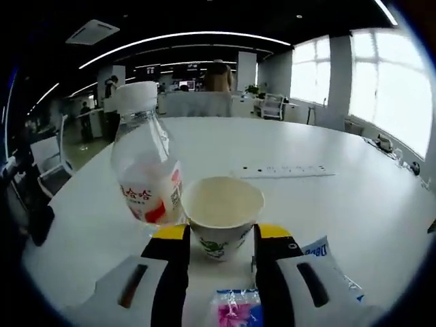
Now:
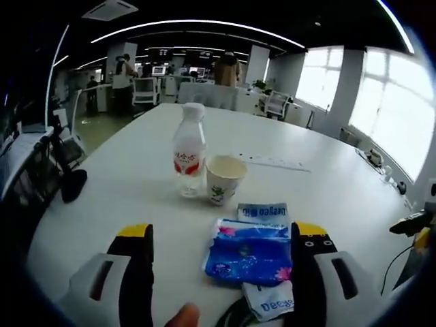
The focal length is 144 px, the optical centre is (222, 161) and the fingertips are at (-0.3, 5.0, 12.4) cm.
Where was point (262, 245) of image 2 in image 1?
out of view
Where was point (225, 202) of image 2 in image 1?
[229, 256]
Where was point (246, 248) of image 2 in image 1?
out of view
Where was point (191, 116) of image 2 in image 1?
[128, 105]
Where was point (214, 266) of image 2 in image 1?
out of view
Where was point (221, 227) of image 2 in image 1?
[222, 307]
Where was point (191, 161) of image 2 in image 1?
[147, 200]
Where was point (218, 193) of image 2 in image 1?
[213, 248]
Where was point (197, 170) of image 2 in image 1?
[167, 215]
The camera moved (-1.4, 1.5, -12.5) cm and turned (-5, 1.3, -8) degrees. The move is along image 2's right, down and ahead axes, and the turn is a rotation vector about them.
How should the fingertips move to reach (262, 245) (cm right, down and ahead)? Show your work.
Same point in image 1: out of view, so can't triangulate
Depth by eye: about 16.8 cm
Right of the camera: about 5.5 cm
Down from the camera: about 11.5 cm
From the fingertips = (right, down, depth) - fingertips = (5.5, 11.5, 16.8) - (-0.3, 5.0, 12.4) = (5.8, 6.5, 4.4) cm
Between the fingers? no
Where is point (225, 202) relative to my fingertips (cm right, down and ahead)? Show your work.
Same point in image 1: (229, 256)
Lens distortion: too large to triangulate
Depth by eye: about 26.8 cm
Right of the camera: about 0.6 cm
Down from the camera: about 7.8 cm
From the fingertips = (right, down, depth) - fingertips = (0.6, 7.8, 26.8) - (-0.3, 5.0, 12.4) = (0.9, 2.8, 14.4) cm
Between the fingers? no
